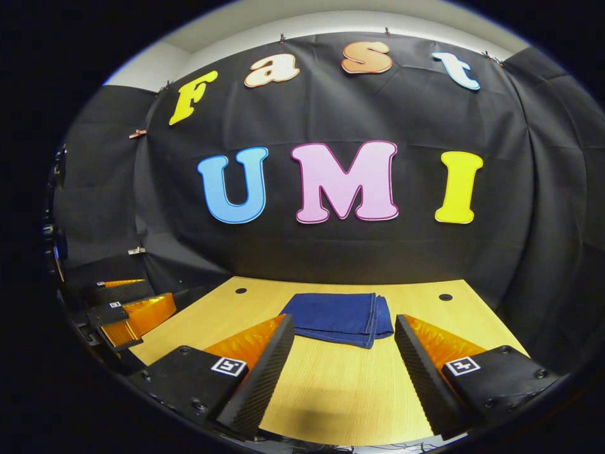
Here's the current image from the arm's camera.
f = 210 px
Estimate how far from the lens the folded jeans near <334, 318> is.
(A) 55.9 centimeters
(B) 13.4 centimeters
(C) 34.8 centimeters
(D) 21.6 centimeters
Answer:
(A) 55.9 centimeters
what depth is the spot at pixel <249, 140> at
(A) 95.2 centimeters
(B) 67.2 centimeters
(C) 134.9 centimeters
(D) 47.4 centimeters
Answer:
(B) 67.2 centimeters
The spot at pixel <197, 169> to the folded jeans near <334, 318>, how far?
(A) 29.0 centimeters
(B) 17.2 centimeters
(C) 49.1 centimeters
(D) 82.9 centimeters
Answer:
(D) 82.9 centimeters
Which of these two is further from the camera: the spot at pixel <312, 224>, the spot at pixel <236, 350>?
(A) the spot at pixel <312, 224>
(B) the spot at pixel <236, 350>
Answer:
(A) the spot at pixel <312, 224>
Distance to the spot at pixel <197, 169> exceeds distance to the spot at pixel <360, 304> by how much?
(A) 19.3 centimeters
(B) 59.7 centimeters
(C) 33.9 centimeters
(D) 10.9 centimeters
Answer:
(D) 10.9 centimeters
